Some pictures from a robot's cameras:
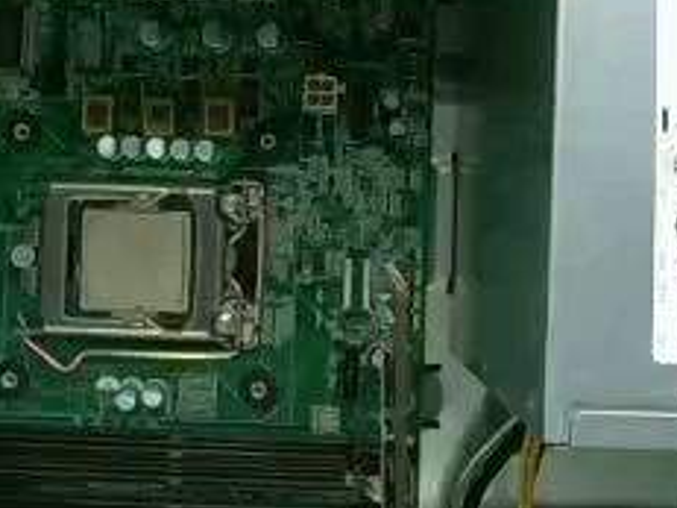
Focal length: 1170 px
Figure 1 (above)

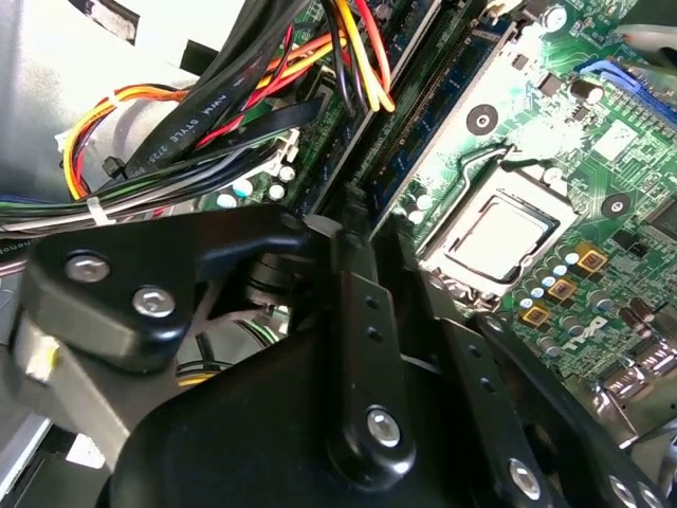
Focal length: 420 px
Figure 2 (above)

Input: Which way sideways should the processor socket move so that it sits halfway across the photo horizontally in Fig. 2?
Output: left
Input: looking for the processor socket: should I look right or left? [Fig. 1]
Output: left
